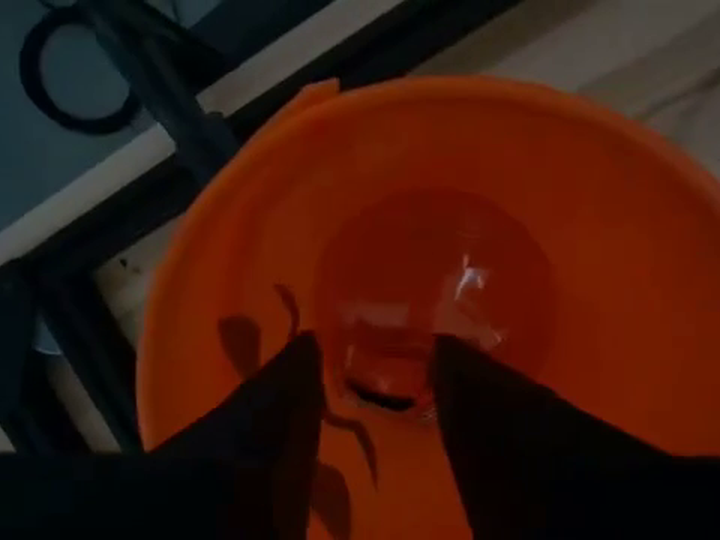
Input: Would you say the surface at x=90, y=239 is behind the surface at x=269, y=188, depth-wise, from the camera's view? Write 1 for yes and 0 for no.
Output: 1
Input: Is the surface at x=279, y=170 more in the foreground than the surface at x=41, y=21? Write 1 for yes and 0 for no.
Output: 1
Input: Checking: how far is the surface at x=368, y=140 from my camera right now?
Output: approximately 11.6 centimeters
Input: Tell me whether the surface at x=315, y=192 is closer to the camera than the surface at x=579, y=45. Write 1 for yes and 0 for no.
Output: 1
